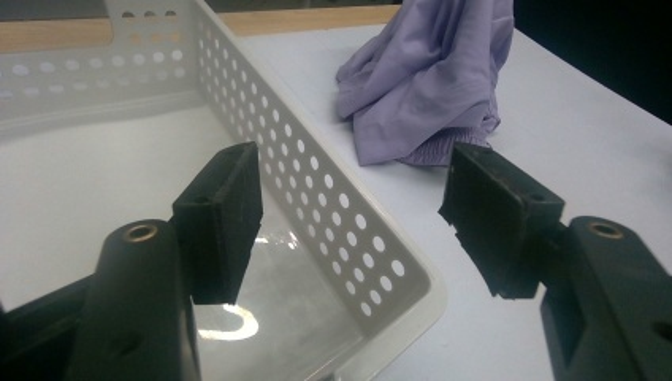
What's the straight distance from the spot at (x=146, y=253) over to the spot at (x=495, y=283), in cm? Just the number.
8.1

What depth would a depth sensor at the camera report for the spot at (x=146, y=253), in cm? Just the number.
6.7

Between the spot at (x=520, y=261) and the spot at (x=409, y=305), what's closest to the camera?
spot at (x=520, y=261)

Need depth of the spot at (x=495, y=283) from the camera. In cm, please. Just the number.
8.6

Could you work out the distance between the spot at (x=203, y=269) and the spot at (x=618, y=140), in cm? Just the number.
55.8

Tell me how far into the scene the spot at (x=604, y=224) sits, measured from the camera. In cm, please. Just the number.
7.3

